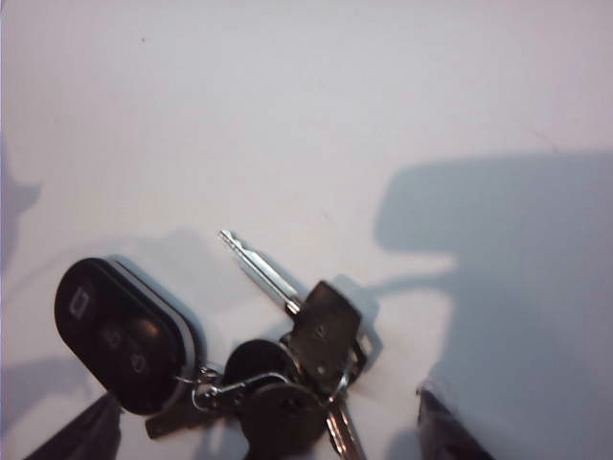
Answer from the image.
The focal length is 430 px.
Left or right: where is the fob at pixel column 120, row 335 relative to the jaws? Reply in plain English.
Left, no doubt.
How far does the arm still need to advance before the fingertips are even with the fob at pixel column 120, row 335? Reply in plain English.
45 millimetres forward.
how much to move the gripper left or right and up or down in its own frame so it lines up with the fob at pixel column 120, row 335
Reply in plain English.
Move 57 millimetres left and 28 millimetres down.
